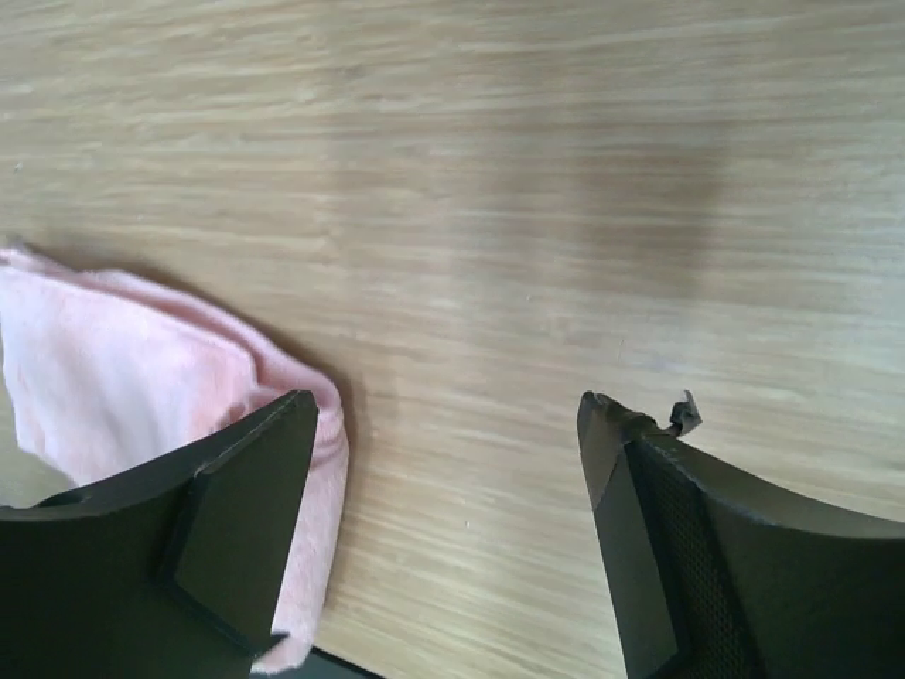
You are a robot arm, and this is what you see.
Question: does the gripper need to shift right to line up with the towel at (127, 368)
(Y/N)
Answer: N

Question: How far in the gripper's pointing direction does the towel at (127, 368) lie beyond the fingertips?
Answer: About 10.2 centimeters.

